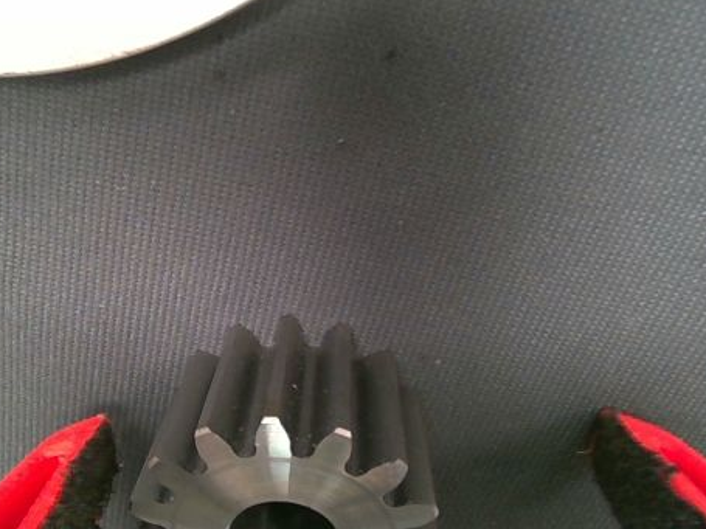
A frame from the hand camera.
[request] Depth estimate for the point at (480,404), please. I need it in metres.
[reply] Roughly 0.097 metres.
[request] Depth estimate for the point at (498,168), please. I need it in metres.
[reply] Roughly 0.082 metres.
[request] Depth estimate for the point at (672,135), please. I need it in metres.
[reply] Roughly 0.081 metres.
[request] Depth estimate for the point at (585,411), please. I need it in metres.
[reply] Roughly 0.098 metres.
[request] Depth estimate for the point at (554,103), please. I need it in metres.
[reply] Roughly 0.079 metres.
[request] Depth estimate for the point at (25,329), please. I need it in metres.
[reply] Roughly 0.090 metres.
